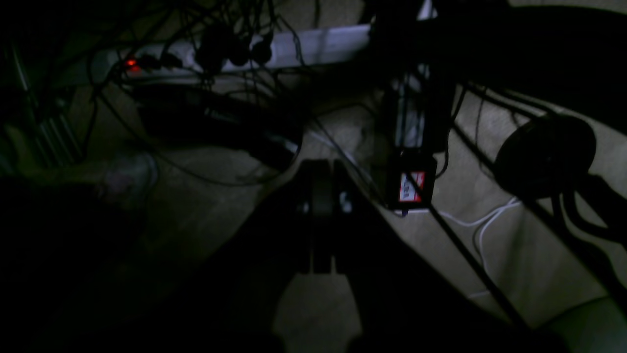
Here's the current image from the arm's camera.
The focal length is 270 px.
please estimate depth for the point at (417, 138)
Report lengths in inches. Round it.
21 inches
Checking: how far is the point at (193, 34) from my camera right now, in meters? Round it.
0.47 meters
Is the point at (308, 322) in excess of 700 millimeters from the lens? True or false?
true
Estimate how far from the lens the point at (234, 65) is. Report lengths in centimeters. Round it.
47 centimeters
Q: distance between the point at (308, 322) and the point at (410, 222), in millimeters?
516 millimeters
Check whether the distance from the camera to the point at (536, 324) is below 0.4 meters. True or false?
false
